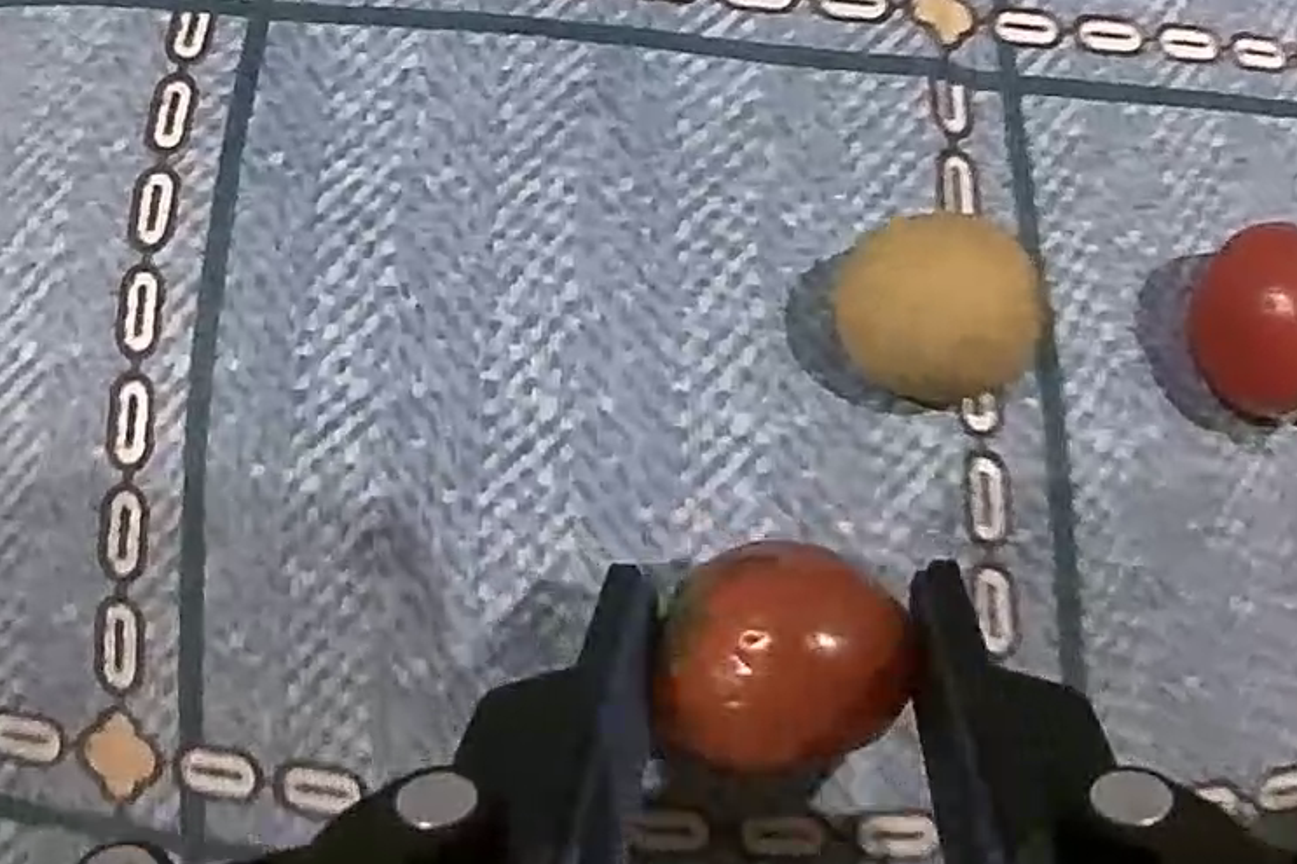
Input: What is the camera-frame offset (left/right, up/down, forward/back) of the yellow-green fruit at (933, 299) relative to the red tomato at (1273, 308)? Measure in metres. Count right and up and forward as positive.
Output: -0.052, 0.001, -0.006
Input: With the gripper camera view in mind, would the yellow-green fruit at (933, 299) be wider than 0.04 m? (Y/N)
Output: N.
